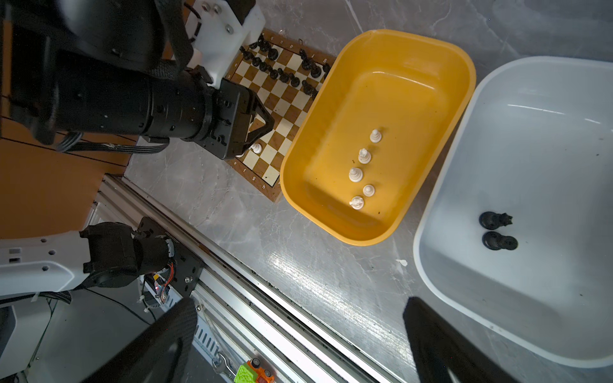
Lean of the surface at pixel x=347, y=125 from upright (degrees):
89
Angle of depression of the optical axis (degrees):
68
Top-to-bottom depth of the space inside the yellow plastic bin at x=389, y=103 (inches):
2.4
